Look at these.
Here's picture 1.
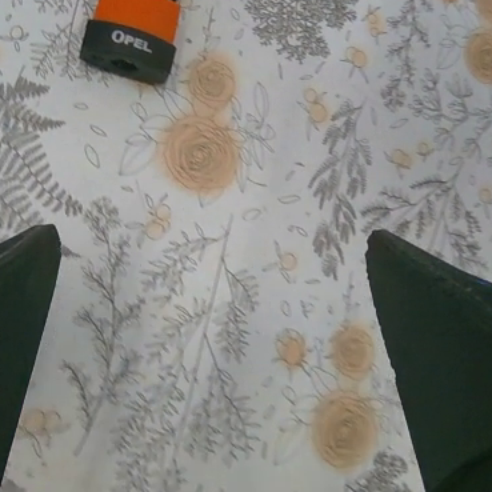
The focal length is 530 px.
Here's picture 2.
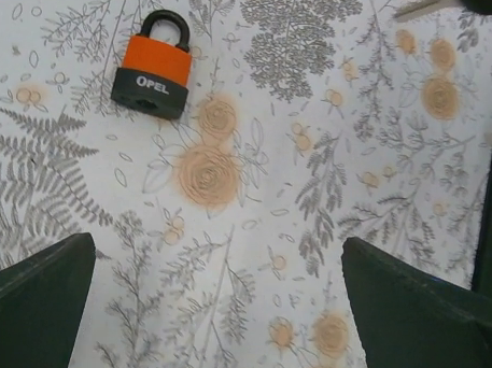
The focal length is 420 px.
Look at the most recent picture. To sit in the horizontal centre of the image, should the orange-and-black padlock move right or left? Right.
